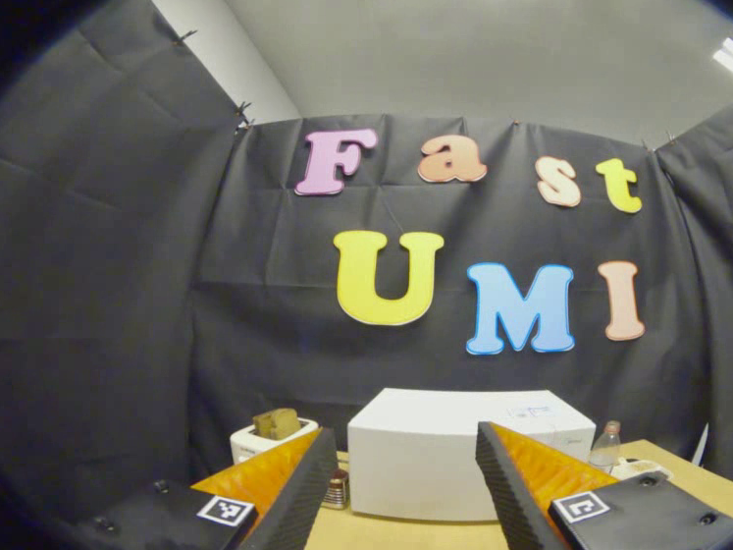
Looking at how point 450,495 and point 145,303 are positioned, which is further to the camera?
point 145,303

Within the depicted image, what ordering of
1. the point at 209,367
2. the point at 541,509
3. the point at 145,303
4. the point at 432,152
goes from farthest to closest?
the point at 432,152 > the point at 209,367 > the point at 145,303 > the point at 541,509

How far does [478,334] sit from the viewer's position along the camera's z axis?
885mm

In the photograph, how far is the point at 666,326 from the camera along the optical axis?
701mm

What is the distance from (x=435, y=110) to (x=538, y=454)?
9.175 ft

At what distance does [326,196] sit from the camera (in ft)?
3.628

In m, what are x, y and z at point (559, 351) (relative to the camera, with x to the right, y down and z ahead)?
(0.594, 0.266, 0.810)

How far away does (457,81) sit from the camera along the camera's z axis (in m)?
1.909

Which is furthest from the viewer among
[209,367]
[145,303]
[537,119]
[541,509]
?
[537,119]

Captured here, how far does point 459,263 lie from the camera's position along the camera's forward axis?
0.975m

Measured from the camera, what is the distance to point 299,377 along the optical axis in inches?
36.32

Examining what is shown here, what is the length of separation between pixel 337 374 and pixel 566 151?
1.328 m

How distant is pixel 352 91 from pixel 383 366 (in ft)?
8.365

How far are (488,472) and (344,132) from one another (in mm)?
1396

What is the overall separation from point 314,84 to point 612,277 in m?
2.765

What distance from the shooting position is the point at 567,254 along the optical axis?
36.02 inches

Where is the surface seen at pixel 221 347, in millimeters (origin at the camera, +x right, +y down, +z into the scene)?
(-491, 264, 943)

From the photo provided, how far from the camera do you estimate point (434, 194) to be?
1.062m

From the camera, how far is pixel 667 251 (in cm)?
80.2

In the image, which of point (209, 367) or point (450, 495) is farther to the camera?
point (209, 367)

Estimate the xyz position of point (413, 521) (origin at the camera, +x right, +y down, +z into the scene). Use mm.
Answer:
(72, 549, 430)

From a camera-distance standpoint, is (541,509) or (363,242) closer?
(541,509)

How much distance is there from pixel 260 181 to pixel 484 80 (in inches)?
74.50
